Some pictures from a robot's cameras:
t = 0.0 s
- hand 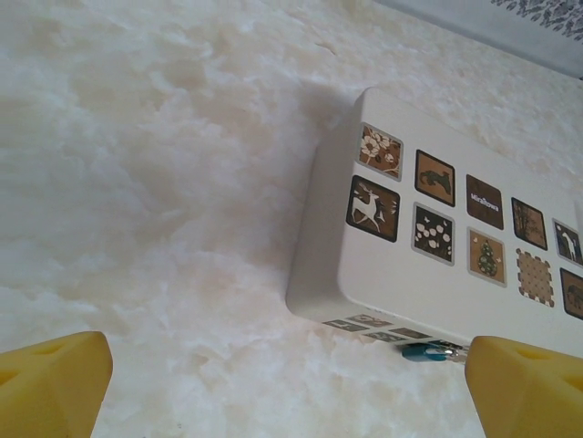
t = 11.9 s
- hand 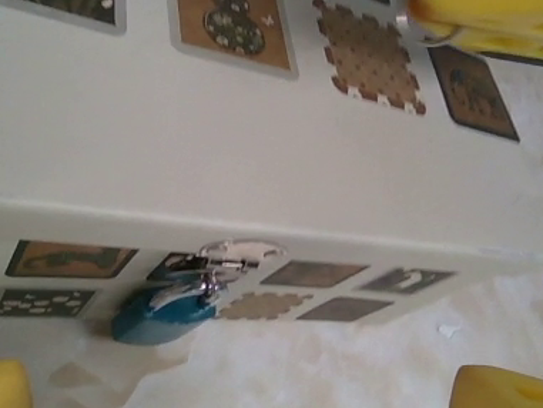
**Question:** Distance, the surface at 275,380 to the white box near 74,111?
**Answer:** Looks like 0.133 metres.

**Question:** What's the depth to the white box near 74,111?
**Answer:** About 0.116 metres from the camera.

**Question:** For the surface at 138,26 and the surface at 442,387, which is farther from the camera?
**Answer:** Farther: the surface at 442,387

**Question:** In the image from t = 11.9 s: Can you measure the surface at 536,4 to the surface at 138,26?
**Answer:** Estimated: 0.088 metres.

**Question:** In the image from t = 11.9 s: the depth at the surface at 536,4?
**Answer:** 0.112 metres, roughly.

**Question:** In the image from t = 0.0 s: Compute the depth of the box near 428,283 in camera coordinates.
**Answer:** The camera is 0.236 metres from the box near 428,283.

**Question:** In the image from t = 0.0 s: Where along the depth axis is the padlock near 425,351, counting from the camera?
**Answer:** I'd estimate 0.278 metres.

